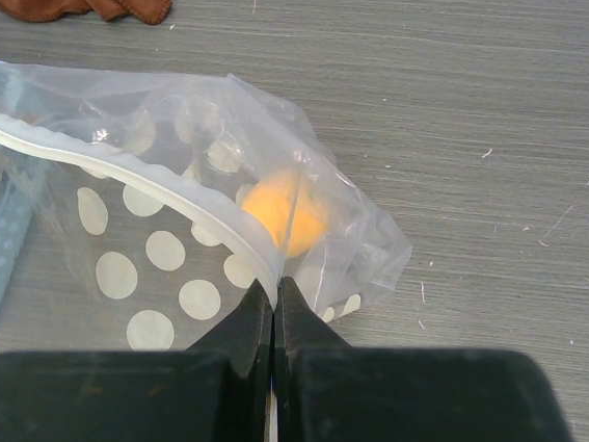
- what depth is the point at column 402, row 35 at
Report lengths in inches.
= 15.5
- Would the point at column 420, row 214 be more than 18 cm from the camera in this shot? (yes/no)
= Yes
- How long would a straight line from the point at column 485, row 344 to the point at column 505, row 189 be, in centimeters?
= 13.3
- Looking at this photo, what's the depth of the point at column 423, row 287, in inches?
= 13.3
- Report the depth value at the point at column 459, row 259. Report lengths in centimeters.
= 34.4
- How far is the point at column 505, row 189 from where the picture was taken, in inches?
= 14.1
